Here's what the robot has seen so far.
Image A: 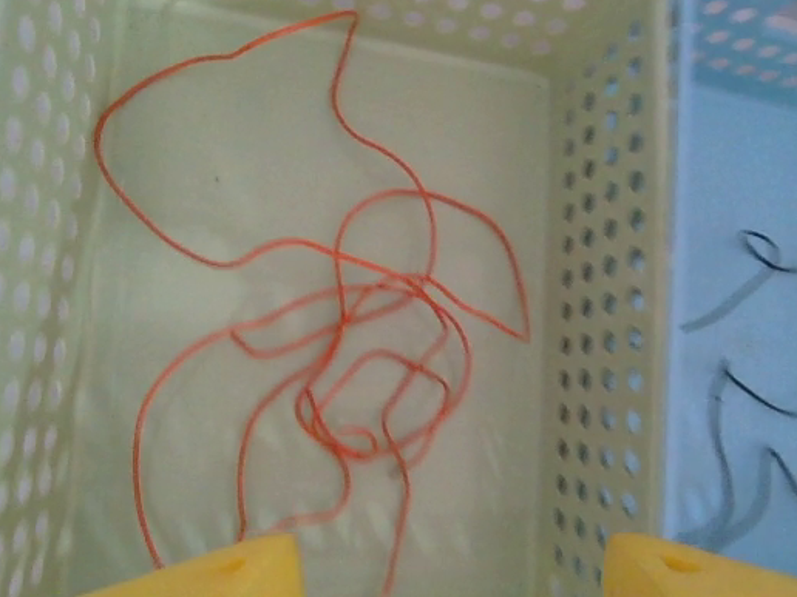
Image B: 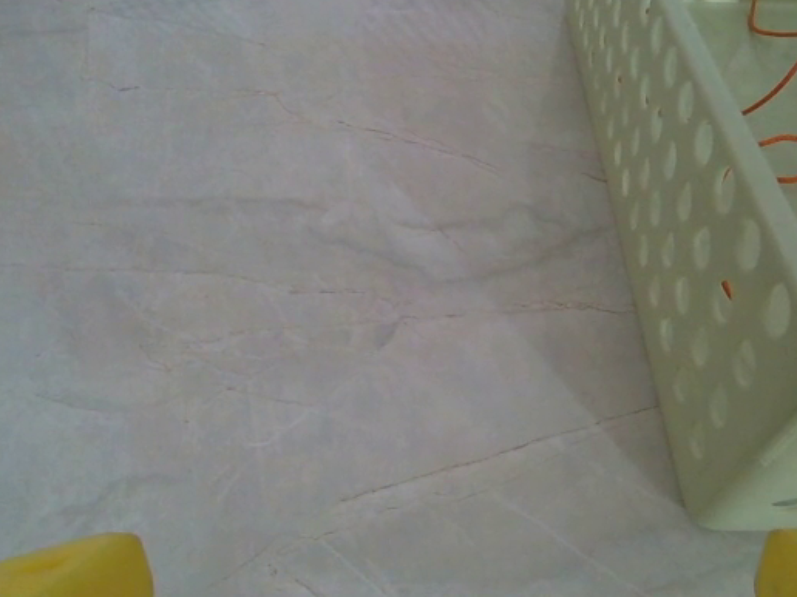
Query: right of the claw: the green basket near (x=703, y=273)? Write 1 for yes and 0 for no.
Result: 1
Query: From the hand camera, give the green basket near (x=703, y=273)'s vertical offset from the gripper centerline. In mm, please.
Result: up: 28
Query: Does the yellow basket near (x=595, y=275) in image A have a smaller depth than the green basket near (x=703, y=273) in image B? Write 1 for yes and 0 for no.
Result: 0
